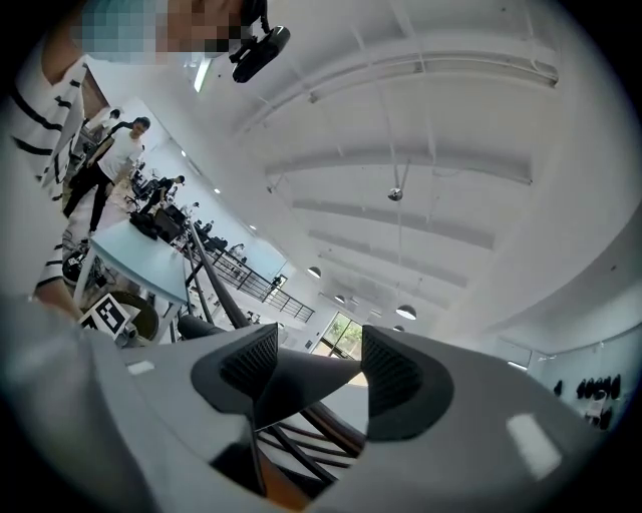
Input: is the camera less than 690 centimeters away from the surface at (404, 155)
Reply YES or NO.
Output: YES
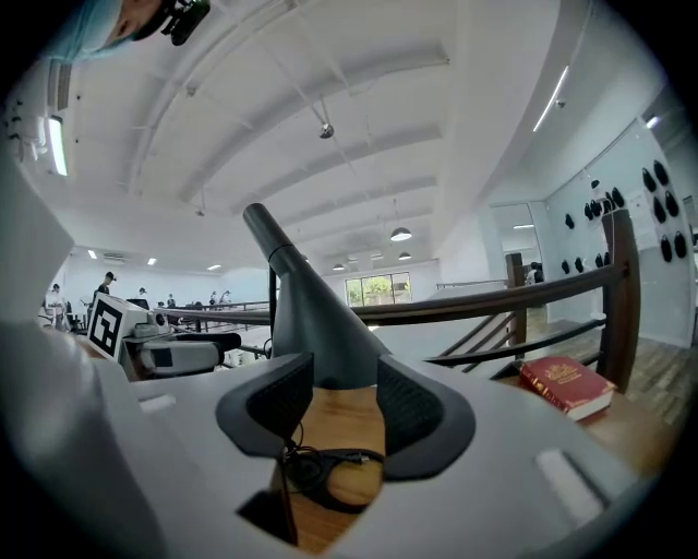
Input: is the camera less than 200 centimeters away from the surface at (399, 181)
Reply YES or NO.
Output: NO
